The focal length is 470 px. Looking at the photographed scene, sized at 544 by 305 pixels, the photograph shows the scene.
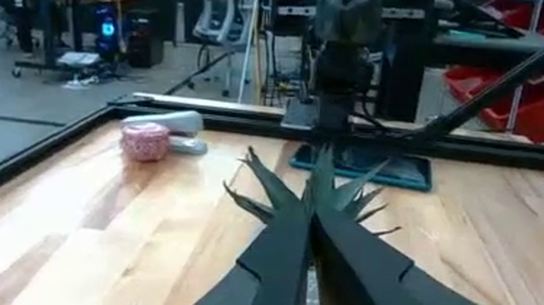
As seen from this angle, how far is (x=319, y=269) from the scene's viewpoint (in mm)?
96

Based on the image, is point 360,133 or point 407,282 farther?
point 360,133

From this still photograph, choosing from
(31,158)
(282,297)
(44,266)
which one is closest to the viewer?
(282,297)

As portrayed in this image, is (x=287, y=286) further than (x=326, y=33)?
No

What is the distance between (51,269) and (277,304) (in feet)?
1.267

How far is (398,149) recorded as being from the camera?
718mm

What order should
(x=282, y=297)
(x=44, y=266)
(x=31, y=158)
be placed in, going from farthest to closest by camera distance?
(x=31, y=158), (x=44, y=266), (x=282, y=297)

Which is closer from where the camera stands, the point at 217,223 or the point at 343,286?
the point at 343,286

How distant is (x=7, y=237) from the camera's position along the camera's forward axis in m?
0.429

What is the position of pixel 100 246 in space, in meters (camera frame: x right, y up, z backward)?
(-0.157, -0.086, -0.429)

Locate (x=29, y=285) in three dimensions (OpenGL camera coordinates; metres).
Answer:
(-0.193, -0.106, -0.370)

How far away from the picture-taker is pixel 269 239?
85 millimetres

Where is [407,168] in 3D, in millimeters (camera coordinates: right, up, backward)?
(188, -22, -653)

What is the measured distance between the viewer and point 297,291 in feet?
0.218

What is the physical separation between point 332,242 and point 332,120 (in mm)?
637

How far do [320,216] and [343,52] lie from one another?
1.813 ft

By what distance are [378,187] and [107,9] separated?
3432 millimetres

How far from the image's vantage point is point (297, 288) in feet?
0.220

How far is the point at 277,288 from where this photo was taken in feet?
0.219

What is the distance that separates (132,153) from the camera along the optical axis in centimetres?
61.8

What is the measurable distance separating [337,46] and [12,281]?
0.459 metres

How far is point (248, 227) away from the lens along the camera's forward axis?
478 mm

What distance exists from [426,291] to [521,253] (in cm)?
47.2
